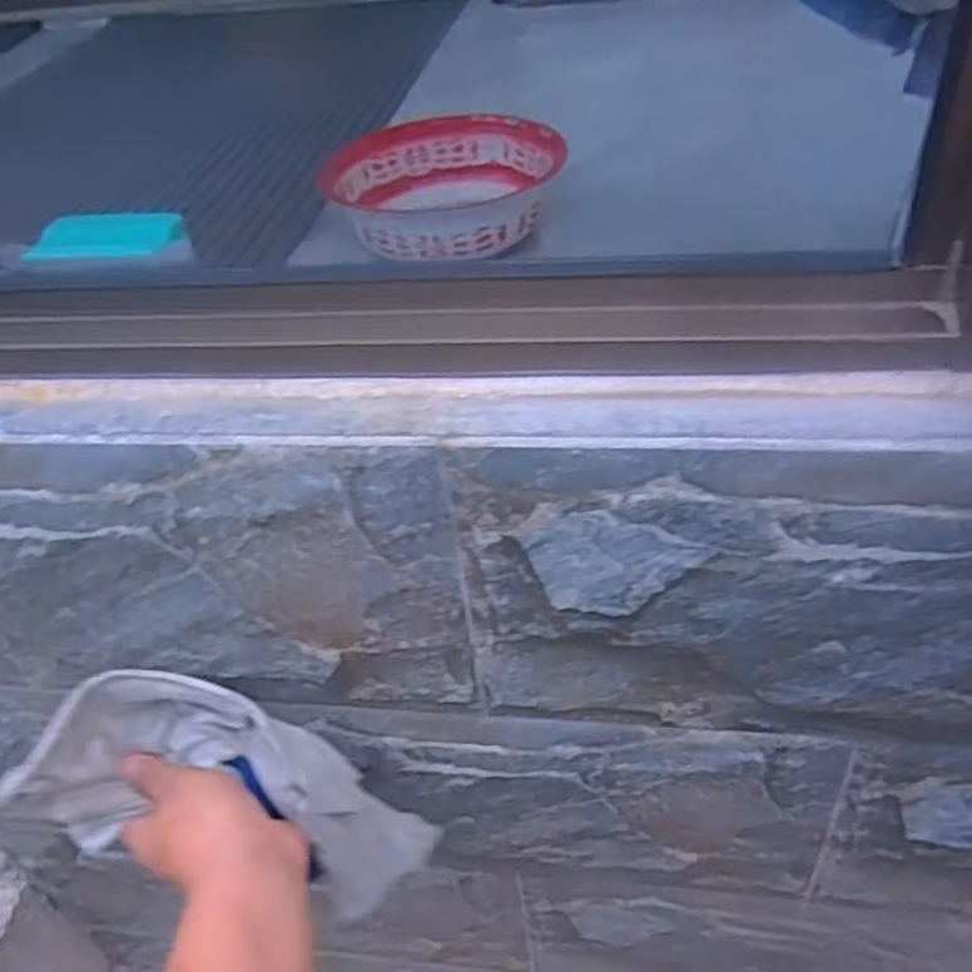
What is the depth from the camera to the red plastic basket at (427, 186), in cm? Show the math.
Opposite edges: (316, 176), (558, 176)
Physical span parallel to the image plane ≈ 36.5 cm
Span in the image = 558 - 316 = 242 px
Focal length ≈ 870 px
Depth = focal length × physical span / span in the image = 870 × 36.5 / 242 = 131.2 cm
